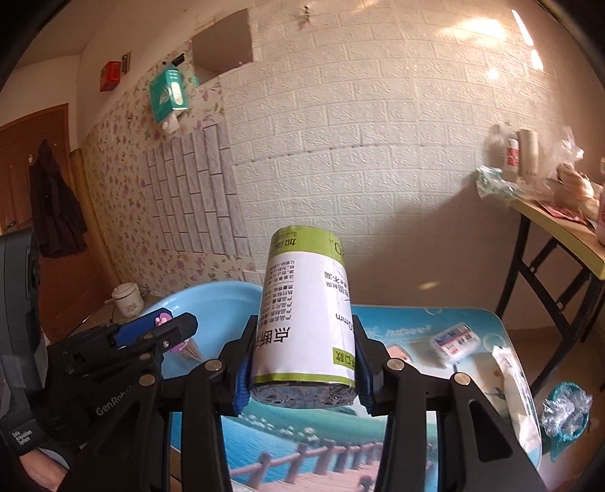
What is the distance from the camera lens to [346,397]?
83 millimetres

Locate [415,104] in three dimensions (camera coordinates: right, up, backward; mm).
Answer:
(352, 488, -540)

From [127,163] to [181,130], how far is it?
1.854ft

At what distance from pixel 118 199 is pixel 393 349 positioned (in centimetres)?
177.1

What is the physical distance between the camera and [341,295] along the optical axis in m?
0.10

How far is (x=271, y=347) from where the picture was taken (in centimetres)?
8.2

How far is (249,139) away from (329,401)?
88.1cm

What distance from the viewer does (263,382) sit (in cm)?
7.3

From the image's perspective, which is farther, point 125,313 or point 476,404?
point 125,313

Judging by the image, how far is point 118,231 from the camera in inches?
53.24

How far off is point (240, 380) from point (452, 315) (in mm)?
419

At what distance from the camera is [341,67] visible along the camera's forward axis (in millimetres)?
550

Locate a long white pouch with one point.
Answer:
[516,394]

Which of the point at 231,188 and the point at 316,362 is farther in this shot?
the point at 231,188

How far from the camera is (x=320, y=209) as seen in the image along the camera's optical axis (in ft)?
2.69

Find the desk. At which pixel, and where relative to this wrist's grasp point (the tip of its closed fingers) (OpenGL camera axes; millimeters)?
[378,428], offset (88, -161, -79)

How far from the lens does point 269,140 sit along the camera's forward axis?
75.2cm

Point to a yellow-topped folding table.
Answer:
[560,231]

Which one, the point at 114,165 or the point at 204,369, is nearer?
the point at 204,369

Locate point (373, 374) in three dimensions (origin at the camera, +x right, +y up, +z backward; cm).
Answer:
(2.4, -4.0, -7.1)
